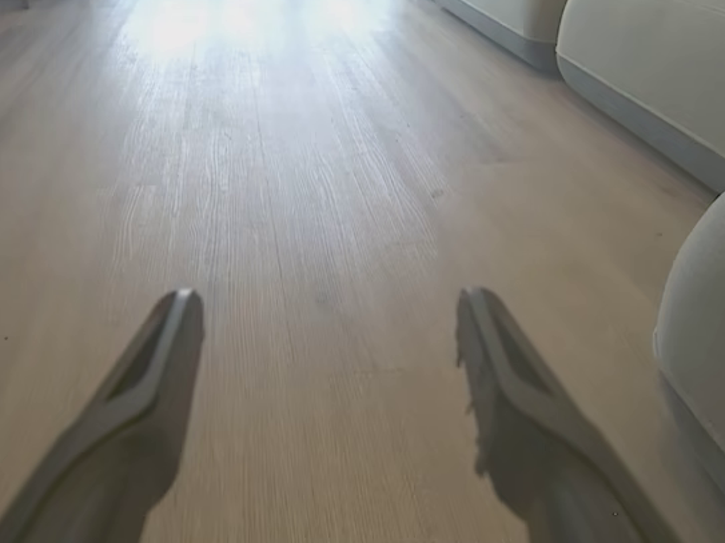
**farther from camera: the spot at (287, 540) or the spot at (581, 14)?**
The spot at (581, 14) is the more distant one.

**How far does the spot at (8, 103) lie from the point of view of this shot? (Unit: meters)**
I'd estimate 1.63 meters.

**I want to know how far the spot at (409, 219) is from the spot at (287, 540). (Unit: meters)**
~0.64 meters

**The spot at (633, 74) and the spot at (186, 47): which of them is farther from the lens?**
Probably the spot at (186, 47).

**What's the extra depth of the spot at (409, 219) beyond the spot at (427, 295)? (Unit: meters)**
Roughly 0.18 meters farther from the camera.

